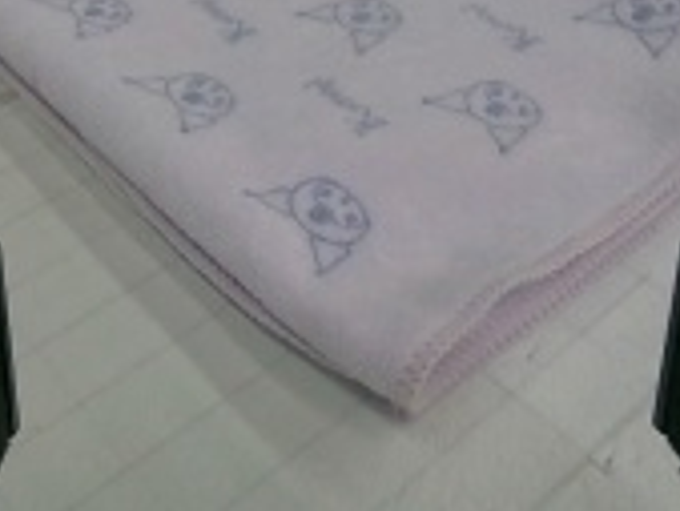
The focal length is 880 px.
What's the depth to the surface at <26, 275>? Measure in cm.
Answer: Approximately 20.4 cm.
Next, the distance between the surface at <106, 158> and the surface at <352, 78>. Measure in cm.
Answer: About 7.1 cm, straight-line.
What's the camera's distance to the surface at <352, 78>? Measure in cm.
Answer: It's about 24.3 cm away.
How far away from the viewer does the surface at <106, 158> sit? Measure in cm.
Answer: About 22.6 cm.
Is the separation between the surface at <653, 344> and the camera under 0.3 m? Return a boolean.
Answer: True
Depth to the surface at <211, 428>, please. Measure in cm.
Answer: Its depth is about 17.9 cm.
